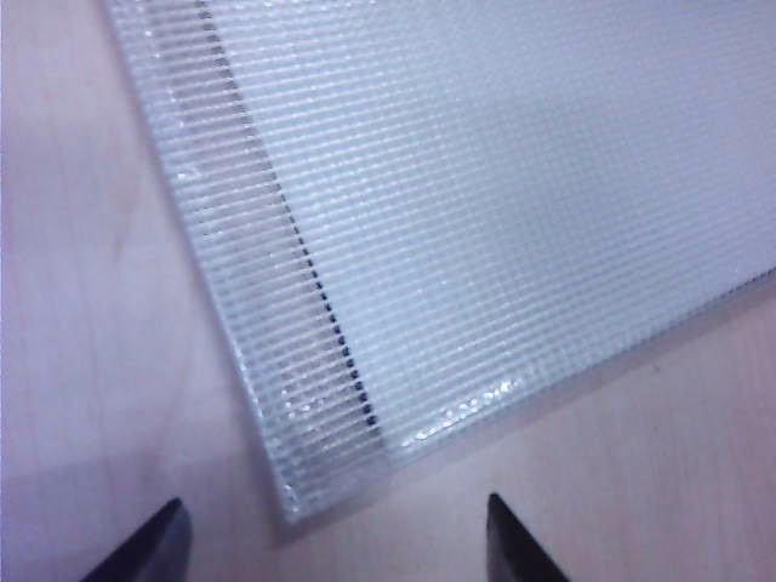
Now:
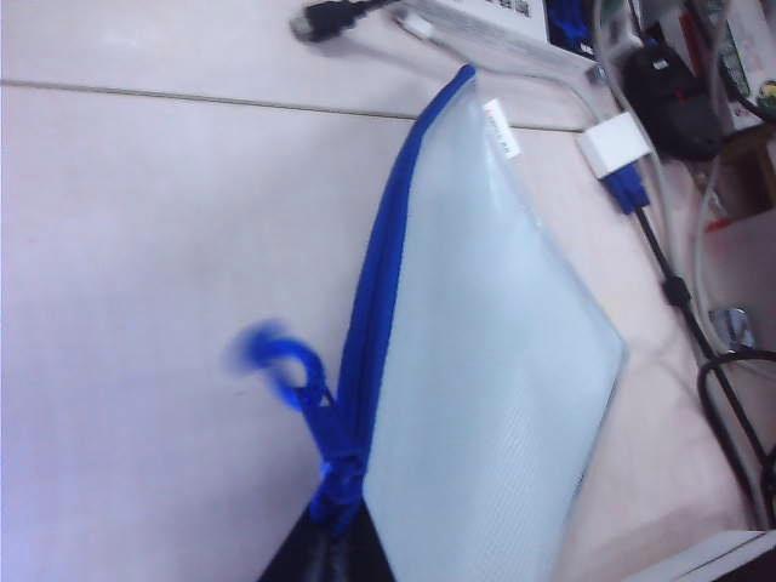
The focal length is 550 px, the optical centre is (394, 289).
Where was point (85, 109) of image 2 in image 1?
out of view
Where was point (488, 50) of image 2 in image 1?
out of view
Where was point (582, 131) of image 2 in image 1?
out of view
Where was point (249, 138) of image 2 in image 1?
out of view
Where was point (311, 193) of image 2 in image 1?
out of view
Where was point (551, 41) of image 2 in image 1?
out of view
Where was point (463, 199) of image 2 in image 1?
out of view
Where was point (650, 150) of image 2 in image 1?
out of view
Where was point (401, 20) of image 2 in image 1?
out of view
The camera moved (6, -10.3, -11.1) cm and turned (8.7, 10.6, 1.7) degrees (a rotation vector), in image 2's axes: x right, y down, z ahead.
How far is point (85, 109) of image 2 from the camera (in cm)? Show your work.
Match in image 1: out of view, so can't triangulate
Estimated depth ≈ 27.0 cm
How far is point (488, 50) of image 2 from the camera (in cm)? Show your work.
Match in image 1: out of view, so can't triangulate
Estimated depth ≈ 41.3 cm
